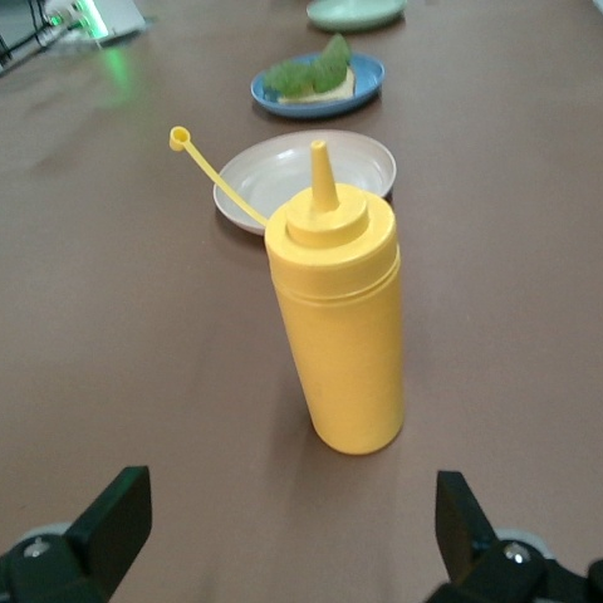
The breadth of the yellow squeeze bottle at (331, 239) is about 5.7 centimeters.
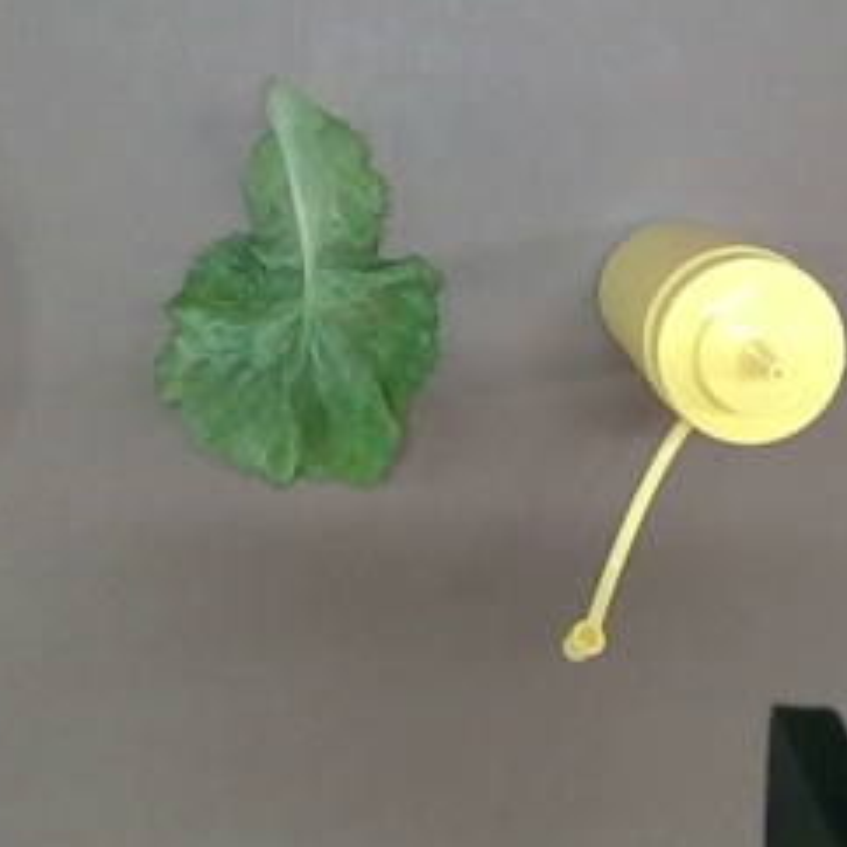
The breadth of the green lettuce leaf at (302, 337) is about 11.2 centimeters.
